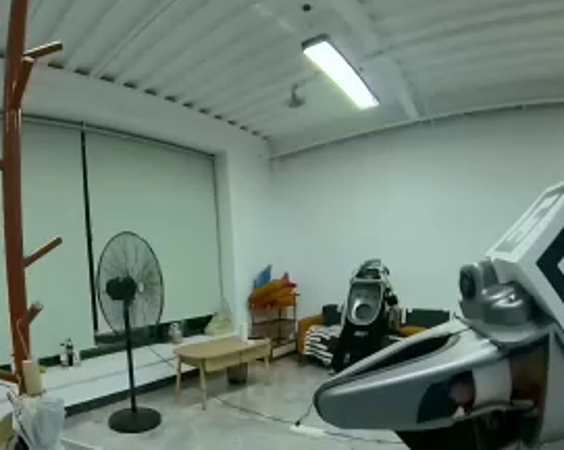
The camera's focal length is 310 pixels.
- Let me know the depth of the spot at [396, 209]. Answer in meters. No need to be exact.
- 3.7 m
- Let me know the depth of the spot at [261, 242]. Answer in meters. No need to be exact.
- 4.0 m
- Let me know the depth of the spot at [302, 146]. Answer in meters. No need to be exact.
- 4.2 m
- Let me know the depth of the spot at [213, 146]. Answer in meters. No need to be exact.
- 3.5 m
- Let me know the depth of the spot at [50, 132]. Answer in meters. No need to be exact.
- 2.1 m
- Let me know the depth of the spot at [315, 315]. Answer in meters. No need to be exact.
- 3.9 m
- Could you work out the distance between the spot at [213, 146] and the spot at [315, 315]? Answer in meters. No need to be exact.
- 2.3 m
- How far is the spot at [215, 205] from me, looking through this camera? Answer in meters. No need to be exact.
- 3.7 m
